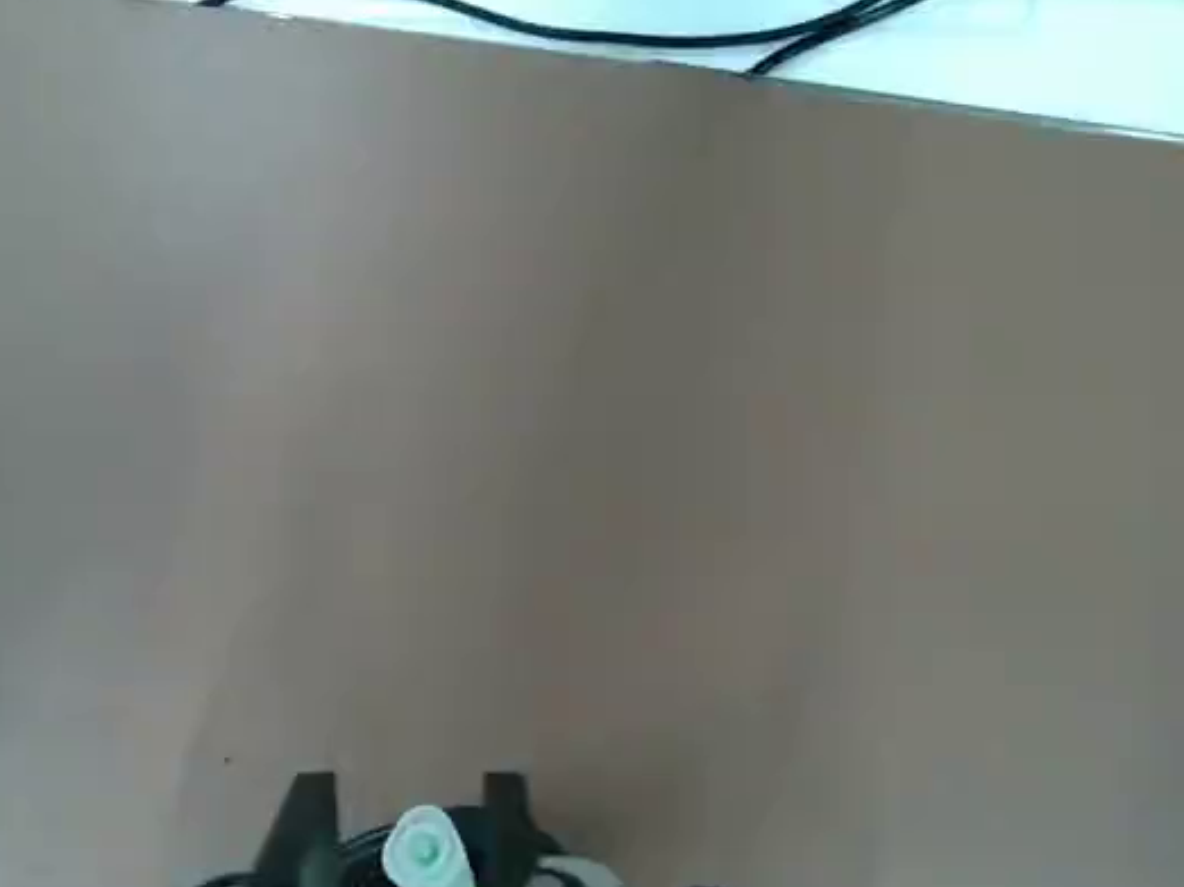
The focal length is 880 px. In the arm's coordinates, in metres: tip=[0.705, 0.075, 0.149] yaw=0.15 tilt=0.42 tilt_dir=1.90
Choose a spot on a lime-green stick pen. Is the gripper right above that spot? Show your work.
Lime-green stick pen: at (436, 876)
Going straight down, the gripper lands at: (415, 815)
Gap right in the picture ≈ 0.003 m
Gap up in the picture ≈ -0.011 m
Picture right, in the arm's axes = (cos(yaw), sin(yaw)) = (cos(0.15), sin(0.15)) = (0.989, 0.149)
Picture up, in the arm's axes = (-sin(yaw), cos(yaw)) = (-0.149, 0.989)
Move = gap right × picture right + gap up × picture up = 0.003 × (0.989, 0.149) + (-0.011) × (-0.149, 0.989) = (0.005, -0.010) m
New position = tip + move = (0.705, 0.075) + (0.005, -0.010) = (0.710, 0.065) m
Distance to move = √(0.005² + (-0.010)²) = 0.011 m
Lined up (within 0.02 m)? 0.011 < 0.02, so yes
